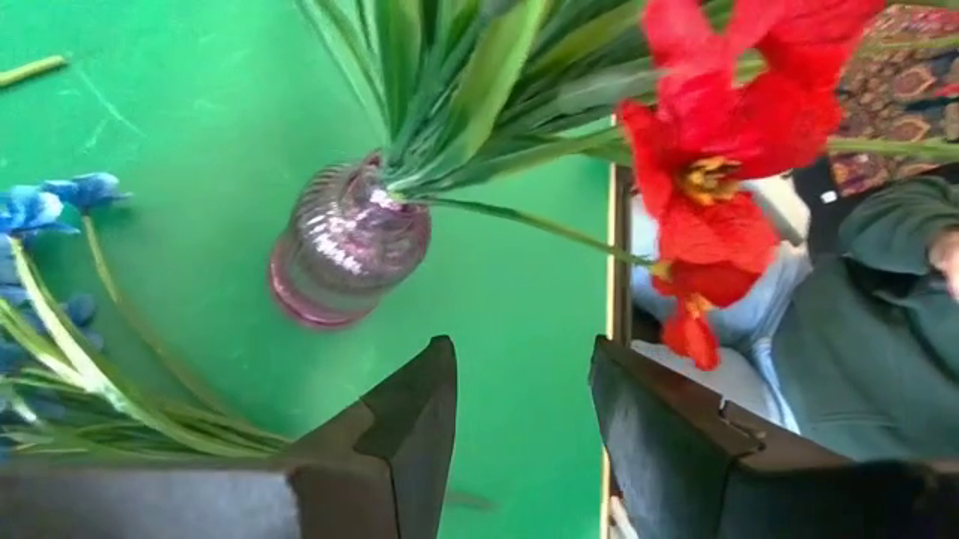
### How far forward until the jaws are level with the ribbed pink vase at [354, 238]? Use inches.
approx. 3.7 in

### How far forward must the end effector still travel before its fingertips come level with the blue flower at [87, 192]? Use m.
approx. 0.120 m

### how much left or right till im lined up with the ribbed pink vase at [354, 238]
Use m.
left by 0.063 m

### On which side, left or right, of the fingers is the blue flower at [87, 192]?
left

